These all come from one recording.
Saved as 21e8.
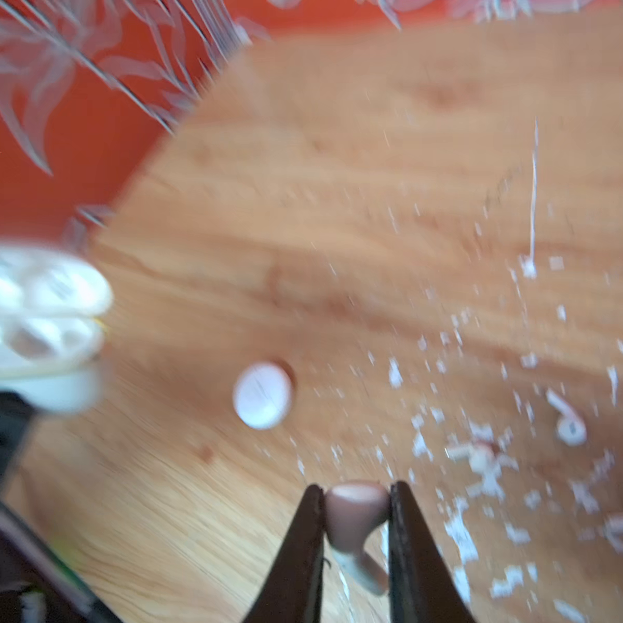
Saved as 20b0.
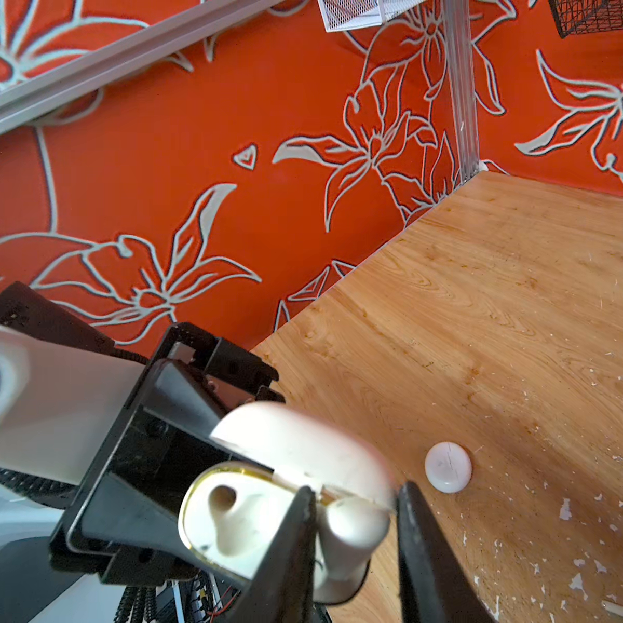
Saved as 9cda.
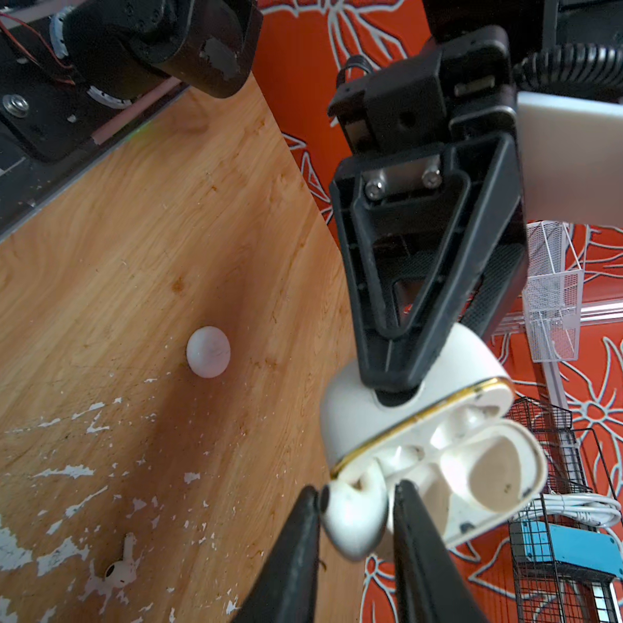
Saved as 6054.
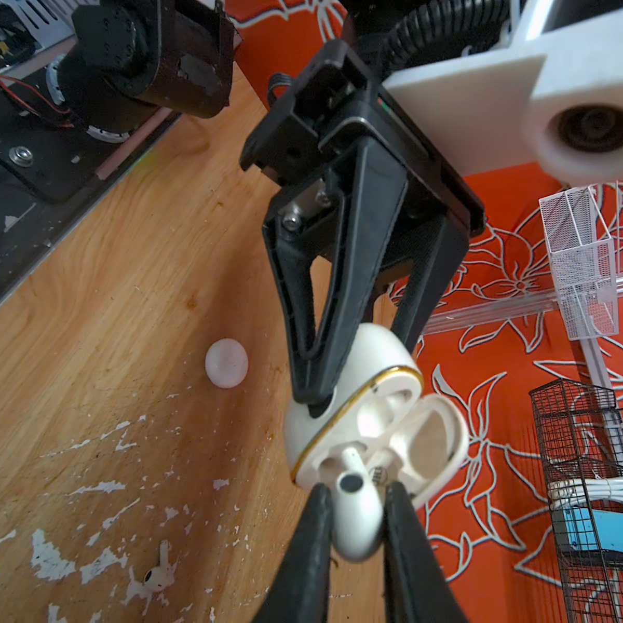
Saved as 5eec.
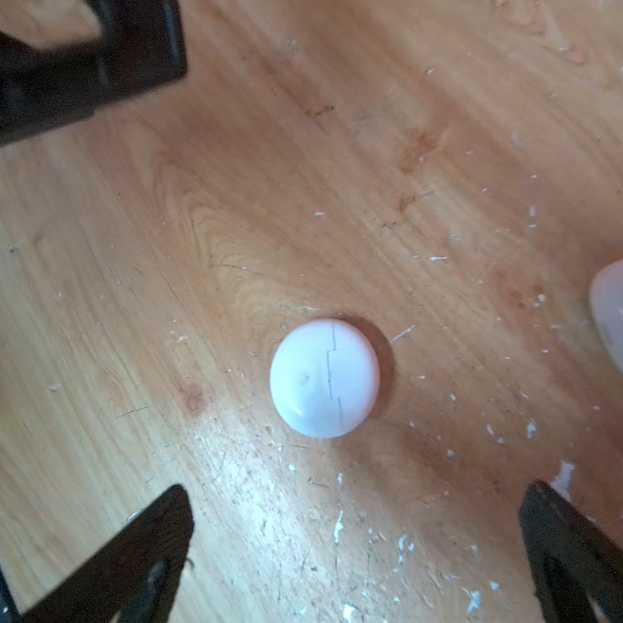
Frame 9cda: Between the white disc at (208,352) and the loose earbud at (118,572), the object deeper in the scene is the white disc.
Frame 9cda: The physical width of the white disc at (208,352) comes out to 4.4 centimeters.
